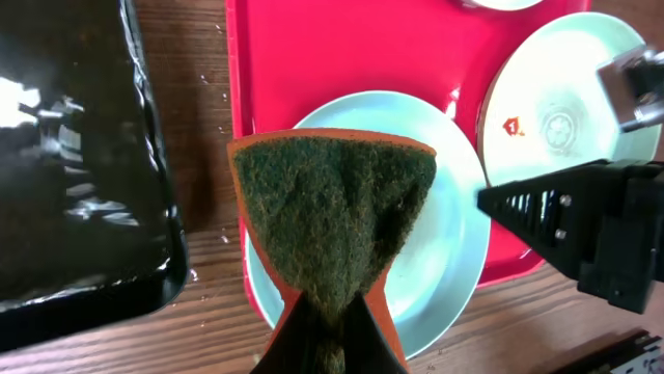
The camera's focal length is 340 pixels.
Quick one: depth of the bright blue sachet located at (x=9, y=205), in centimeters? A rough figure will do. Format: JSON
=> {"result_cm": null}
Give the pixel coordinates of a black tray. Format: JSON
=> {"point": [72, 187]}
